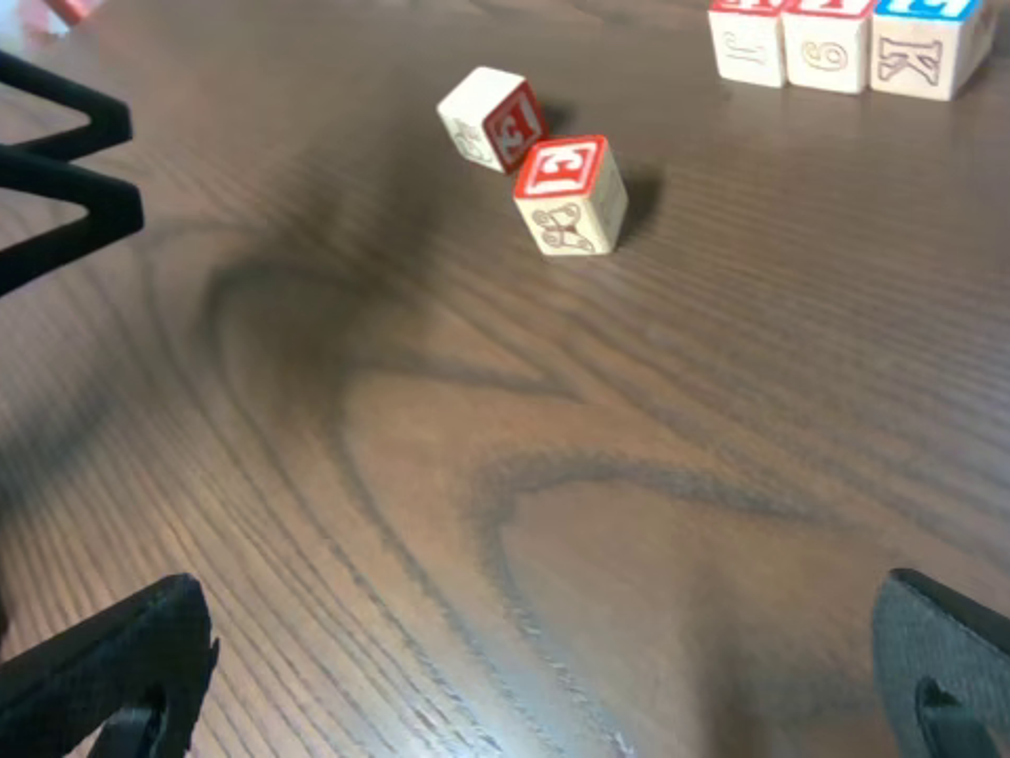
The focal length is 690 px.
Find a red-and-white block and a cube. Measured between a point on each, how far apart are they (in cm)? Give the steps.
Red-and-white block: pixel (842, 62), depth: about 24.3 cm
Cube: pixel (931, 32), depth: about 21.9 cm
Gap across the image: about 1.7 cm
Depth gap = 24.3 - 21.9 = 2.4 cm
Distance = sqrt(gap across the image^2 + depth gap^2) = sqrt(1.7^2 + 2.4^2) = 2.9 cm
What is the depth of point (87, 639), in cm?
7.4
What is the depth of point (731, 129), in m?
0.265
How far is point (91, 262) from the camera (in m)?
0.399
